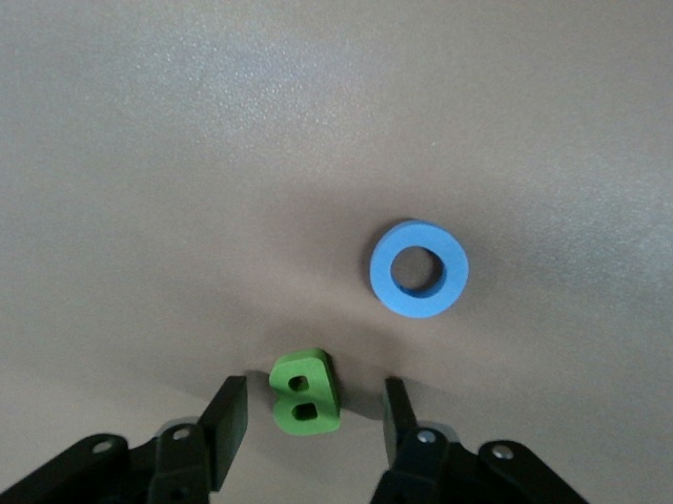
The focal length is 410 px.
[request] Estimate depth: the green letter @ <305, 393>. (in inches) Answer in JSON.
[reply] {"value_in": 6.0}
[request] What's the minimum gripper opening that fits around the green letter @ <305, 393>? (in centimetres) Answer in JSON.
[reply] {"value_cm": 2.2}
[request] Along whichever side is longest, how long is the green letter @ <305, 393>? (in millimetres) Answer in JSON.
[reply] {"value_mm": 33}
